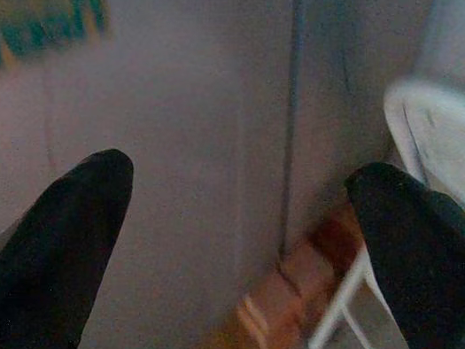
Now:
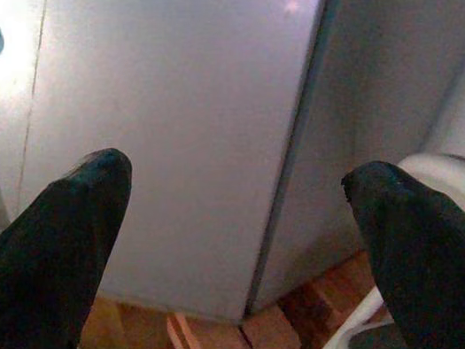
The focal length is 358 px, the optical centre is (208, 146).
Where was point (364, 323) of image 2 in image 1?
hidden
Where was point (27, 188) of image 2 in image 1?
hidden
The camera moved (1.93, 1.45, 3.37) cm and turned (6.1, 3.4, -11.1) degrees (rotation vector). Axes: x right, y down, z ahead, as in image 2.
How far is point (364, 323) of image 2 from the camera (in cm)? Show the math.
Same point in image 1: hidden, so can't triangulate
Depth by eye ~ 52.6 cm
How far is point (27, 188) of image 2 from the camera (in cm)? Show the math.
Same point in image 1: hidden, so can't triangulate
Depth by eye ~ 57.6 cm
